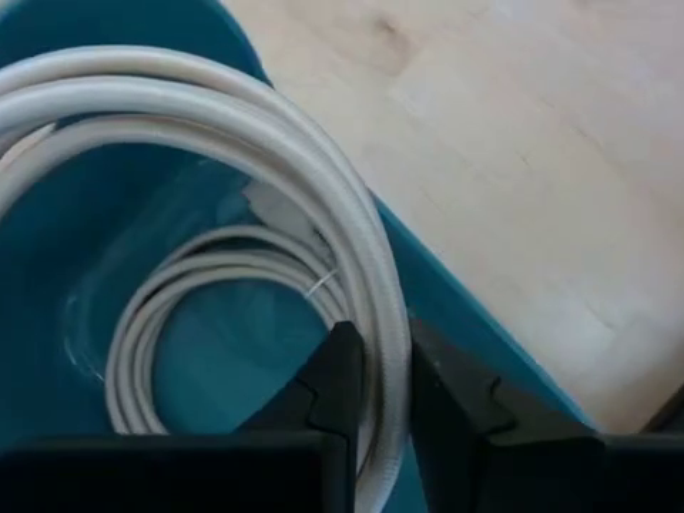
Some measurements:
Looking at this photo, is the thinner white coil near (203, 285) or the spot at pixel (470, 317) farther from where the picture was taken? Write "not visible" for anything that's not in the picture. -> The thinner white coil near (203, 285).
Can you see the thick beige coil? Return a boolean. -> True
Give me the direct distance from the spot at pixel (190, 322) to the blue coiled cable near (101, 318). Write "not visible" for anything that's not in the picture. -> not visible
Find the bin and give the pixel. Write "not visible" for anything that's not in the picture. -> (475, 328)
